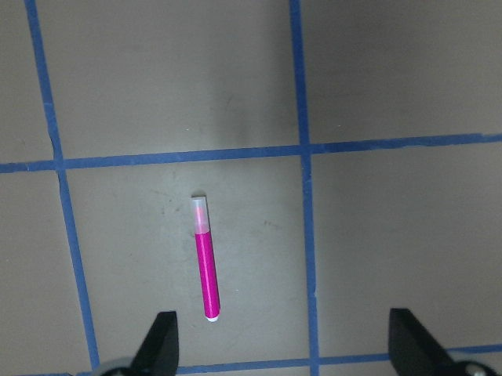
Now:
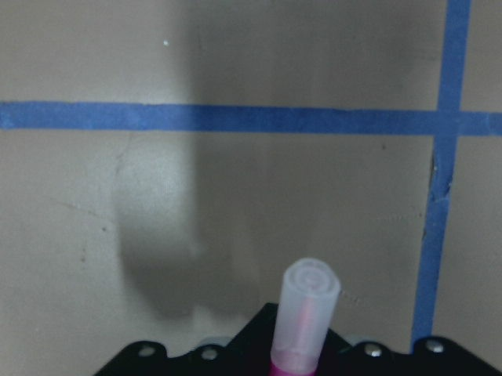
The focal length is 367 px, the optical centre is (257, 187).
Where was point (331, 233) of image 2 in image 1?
[260, 179]
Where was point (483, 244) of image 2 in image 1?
[333, 181]
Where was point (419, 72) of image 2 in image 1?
[288, 108]
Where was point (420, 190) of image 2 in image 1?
[298, 158]
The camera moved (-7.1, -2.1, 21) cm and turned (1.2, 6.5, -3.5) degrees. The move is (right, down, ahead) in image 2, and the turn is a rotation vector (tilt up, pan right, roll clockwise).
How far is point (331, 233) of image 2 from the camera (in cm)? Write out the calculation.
Match in image 1: (260, 179)
Lens distortion: small
With the camera's turn undone = (260, 179) rotated by (-1.2, -6.5, 3.5) degrees = (219, 186)
Shift in x = 219 - 331 = -112 px
Pixels from centre = 219 - 257 = -38 px
Depth = (focal length * move right - pixels from centre * move ahead) / shift = (367 * (-7.1) - (-38) * 21) / (-112) = (-2605.7 - (-798)) / (-112) = -1807.7 / (-112) = 16.1 cm
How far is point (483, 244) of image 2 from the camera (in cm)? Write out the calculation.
Match in image 1: (333, 181)
Lens distortion: small
With the camera's turn undone = (333, 181) rotated by (-1.2, -6.5, 3.5) degrees = (290, 192)
Shift in x = 290 - 483 = -193 px
Pixels from centre = 290 - 257 = 33 px
Depth = (focal length * move right - pixels from centre * move ahead) / shift = (367 * (-7.1) - 33 * 21) / (-193) = (-2605.7 - 693) / (-193) = -3298.7 / (-193) = 17.1 cm
